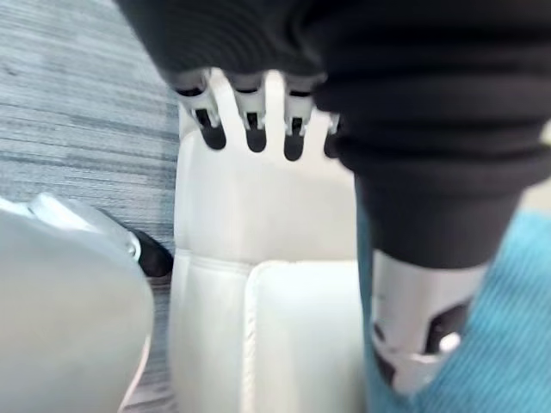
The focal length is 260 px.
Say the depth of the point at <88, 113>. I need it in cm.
51.4 cm
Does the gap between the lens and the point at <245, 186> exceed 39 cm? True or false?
false
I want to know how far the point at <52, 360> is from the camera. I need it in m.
0.114 m
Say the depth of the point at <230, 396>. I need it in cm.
19.1 cm
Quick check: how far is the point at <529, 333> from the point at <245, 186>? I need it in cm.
21.5 cm
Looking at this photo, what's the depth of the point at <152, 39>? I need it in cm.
6.7 cm
